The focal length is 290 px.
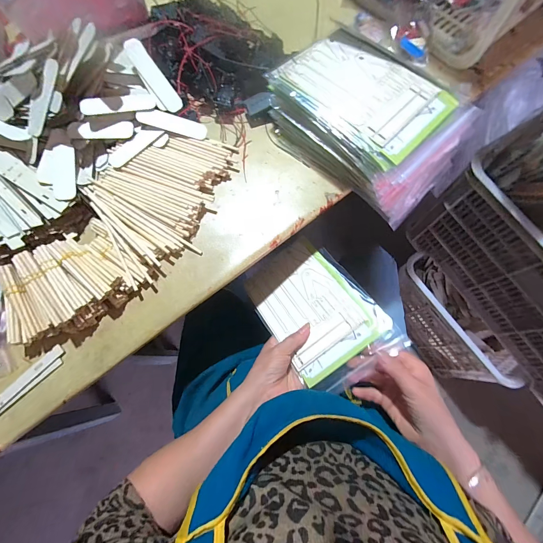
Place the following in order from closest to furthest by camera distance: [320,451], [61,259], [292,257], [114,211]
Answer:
1. [320,451]
2. [61,259]
3. [114,211]
4. [292,257]

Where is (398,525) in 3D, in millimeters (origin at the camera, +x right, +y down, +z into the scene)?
(86, 173, 196)

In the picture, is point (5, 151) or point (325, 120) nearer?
point (325, 120)

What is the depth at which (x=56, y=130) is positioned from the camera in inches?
17.16

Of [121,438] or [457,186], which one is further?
[121,438]

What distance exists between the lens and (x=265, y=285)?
495 millimetres

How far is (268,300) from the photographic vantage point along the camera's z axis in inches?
19.14

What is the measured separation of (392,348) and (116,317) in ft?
1.274

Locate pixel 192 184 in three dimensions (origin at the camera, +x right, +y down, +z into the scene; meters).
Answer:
(-0.118, -0.129, 0.428)

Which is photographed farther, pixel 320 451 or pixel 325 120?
pixel 325 120

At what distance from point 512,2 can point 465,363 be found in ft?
2.689

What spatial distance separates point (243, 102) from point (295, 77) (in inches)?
4.33

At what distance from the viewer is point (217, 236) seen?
42.8 cm

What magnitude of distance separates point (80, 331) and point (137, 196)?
202 millimetres

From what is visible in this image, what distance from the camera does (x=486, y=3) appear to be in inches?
19.67

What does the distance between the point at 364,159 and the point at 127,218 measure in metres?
0.337

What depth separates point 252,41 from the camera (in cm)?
46.5

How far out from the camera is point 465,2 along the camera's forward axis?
1.681 ft

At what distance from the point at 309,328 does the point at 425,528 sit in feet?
0.858

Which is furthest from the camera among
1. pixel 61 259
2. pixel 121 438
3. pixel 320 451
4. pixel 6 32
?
pixel 121 438

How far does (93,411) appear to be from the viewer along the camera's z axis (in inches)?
37.95

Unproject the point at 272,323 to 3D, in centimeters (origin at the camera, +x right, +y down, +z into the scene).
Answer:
(0.1, 8.5, 46.9)

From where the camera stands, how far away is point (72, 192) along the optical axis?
1.360ft
